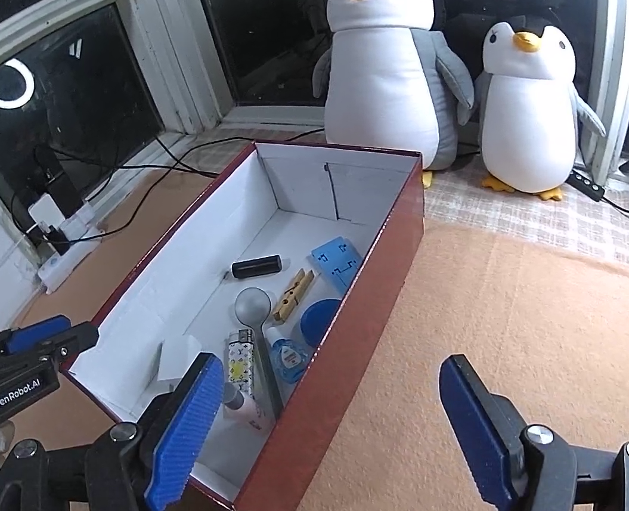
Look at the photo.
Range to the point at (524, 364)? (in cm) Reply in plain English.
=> The point at (524, 364) has a depth from the camera of 25.9 cm.
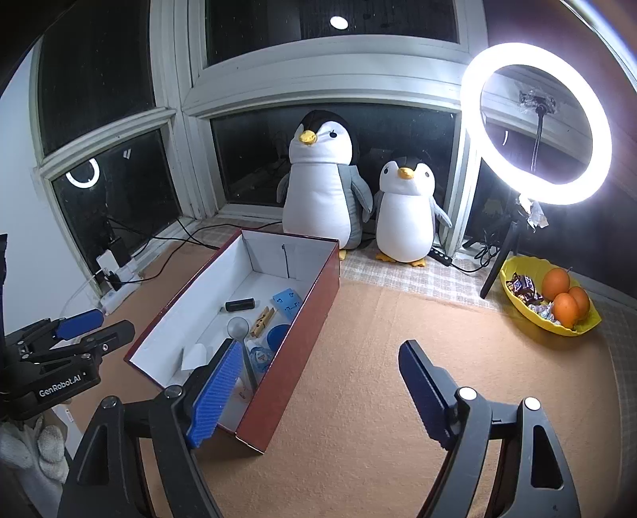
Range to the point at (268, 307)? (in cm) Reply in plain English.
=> The point at (268, 307) has a depth from the camera of 41.8 cm.
